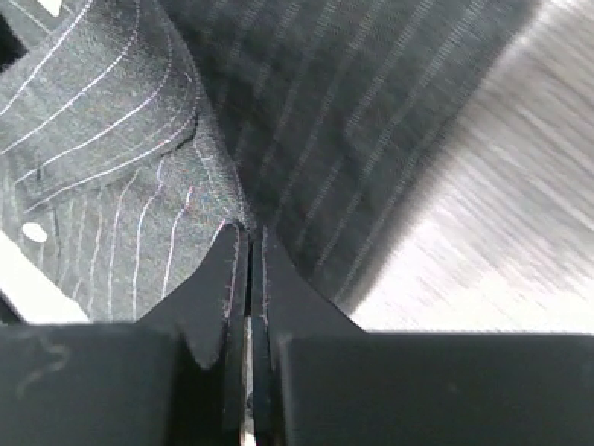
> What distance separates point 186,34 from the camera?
8.7 inches
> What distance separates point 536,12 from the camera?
6.7 inches
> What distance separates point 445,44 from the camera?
7.1 inches
